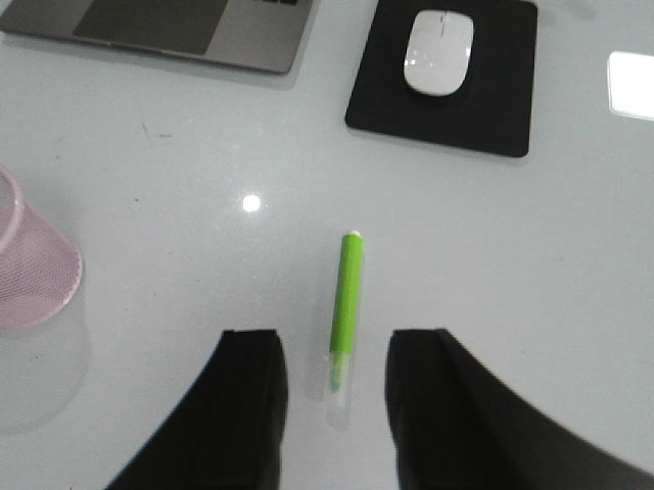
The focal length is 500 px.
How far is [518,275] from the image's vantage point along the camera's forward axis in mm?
392

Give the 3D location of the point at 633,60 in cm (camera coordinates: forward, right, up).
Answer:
(49.3, 30.0, 16.8)

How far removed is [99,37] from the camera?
495 mm

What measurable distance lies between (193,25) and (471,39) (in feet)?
0.887

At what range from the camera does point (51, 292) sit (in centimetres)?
36.0

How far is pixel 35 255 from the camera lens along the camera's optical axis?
1.084 ft

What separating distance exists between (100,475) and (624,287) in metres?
0.396

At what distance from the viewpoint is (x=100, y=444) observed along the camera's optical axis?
1.107 feet

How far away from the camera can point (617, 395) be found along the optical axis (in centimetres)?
35.1

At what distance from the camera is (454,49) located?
1.530 feet

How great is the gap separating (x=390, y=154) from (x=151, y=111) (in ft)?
0.728

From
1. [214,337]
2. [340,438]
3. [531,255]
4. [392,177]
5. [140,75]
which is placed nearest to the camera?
[340,438]

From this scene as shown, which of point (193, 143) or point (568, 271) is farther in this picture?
point (193, 143)

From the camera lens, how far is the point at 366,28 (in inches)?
20.26

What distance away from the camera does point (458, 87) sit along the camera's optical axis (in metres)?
0.455

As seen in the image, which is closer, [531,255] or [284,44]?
[531,255]

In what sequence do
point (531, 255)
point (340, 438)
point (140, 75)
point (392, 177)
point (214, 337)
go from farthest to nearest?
point (140, 75), point (392, 177), point (531, 255), point (214, 337), point (340, 438)

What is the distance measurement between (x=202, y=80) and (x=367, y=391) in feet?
1.056

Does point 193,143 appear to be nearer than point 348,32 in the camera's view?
Yes

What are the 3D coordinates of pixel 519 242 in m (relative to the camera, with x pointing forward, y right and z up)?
(0.404, 0.157, -0.007)

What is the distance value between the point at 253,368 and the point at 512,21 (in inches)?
20.60

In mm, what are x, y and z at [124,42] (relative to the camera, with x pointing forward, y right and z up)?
(492, -194, 185)

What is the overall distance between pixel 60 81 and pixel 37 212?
194 millimetres
